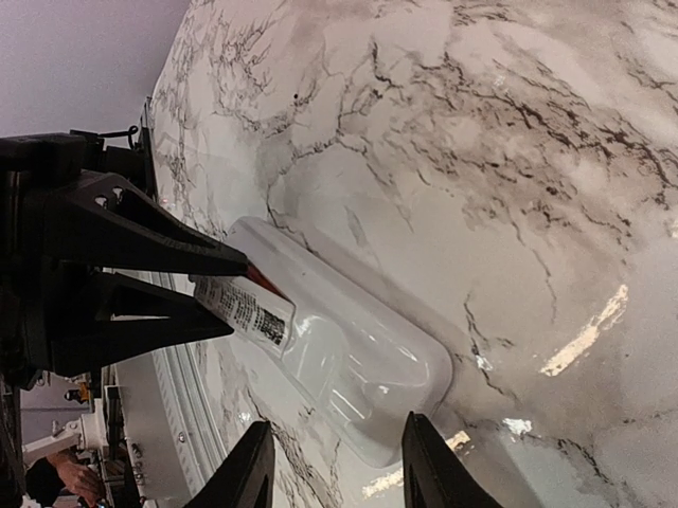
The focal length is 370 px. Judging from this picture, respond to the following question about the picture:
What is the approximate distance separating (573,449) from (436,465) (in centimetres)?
3.9

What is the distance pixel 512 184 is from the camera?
0.303ft

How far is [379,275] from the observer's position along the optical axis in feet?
0.42

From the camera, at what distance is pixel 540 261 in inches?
3.33

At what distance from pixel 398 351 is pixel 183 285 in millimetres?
245

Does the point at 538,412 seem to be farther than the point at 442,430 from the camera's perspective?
No

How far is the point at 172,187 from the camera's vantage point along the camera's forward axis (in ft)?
1.16

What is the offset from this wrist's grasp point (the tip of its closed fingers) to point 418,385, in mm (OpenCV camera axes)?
(23, -13, 2)

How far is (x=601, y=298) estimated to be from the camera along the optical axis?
0.07 m

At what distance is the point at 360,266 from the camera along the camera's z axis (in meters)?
0.14

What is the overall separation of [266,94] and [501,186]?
16.3cm

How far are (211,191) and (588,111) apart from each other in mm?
245

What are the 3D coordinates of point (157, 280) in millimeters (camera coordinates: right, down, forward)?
(-195, 33, 379)

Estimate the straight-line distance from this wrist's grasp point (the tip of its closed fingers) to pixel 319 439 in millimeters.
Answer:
62

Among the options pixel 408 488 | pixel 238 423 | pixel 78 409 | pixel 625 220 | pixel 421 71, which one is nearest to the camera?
pixel 625 220

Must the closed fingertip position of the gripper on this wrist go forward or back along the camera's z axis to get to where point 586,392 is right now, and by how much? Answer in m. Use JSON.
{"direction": "back", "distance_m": 0.023}

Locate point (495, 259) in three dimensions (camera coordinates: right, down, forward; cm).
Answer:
(4.6, 0.2, 9.5)

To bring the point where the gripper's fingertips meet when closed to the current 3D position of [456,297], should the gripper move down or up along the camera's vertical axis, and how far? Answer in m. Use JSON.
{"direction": "up", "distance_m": 0.037}

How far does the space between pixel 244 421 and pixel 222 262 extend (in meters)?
0.12

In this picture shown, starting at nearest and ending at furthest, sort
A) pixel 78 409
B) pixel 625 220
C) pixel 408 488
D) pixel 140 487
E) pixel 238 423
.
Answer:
pixel 625 220 → pixel 408 488 → pixel 238 423 → pixel 140 487 → pixel 78 409

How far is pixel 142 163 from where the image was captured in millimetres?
472

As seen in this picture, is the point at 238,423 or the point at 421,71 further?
the point at 238,423

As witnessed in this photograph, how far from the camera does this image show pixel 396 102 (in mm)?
127

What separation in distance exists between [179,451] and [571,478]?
0.34 metres

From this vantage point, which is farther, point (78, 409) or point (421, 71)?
point (78, 409)

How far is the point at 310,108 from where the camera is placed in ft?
0.56

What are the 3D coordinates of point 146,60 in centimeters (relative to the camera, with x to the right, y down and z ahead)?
(-34.1, -35.3, 55.6)
